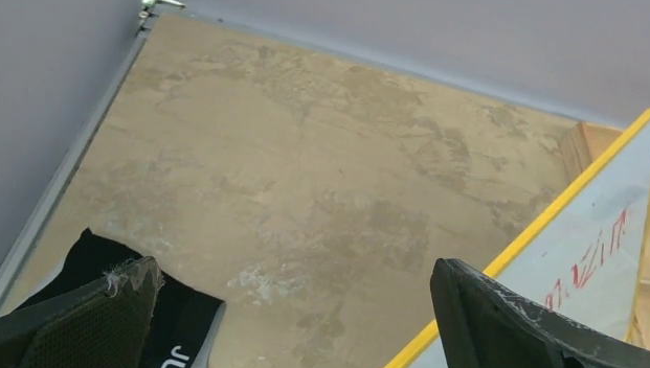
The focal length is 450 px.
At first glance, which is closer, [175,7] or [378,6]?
[378,6]

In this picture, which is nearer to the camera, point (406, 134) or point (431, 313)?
point (431, 313)

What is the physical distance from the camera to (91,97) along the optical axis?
53.7 cm

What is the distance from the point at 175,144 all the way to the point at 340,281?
243 millimetres

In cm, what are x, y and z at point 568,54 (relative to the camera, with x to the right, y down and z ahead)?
(32.9, -17.4, 60.4)

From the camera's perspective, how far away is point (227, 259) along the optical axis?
0.459 m

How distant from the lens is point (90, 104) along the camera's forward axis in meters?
0.535

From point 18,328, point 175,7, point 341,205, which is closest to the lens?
point 18,328

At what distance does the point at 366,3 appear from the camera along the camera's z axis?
594 millimetres

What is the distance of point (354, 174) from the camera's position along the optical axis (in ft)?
1.784

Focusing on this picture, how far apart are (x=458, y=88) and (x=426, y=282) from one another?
32.1 centimetres

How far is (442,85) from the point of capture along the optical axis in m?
0.655

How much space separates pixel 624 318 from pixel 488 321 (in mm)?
394

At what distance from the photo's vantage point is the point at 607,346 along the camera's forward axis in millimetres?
81

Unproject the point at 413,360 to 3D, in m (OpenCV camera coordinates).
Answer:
(0.041, 0.082, 0.207)

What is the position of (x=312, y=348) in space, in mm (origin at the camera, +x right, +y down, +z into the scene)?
(-12, 159, 431)

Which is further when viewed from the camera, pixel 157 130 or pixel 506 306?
pixel 157 130

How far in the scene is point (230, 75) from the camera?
1.924ft

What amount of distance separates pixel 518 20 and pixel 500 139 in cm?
15.5

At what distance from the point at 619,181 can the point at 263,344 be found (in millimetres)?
328

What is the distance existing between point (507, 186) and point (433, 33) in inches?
8.96

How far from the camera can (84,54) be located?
51.2 cm

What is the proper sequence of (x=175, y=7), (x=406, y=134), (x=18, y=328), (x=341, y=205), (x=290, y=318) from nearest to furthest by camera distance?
1. (x=18, y=328)
2. (x=290, y=318)
3. (x=341, y=205)
4. (x=406, y=134)
5. (x=175, y=7)
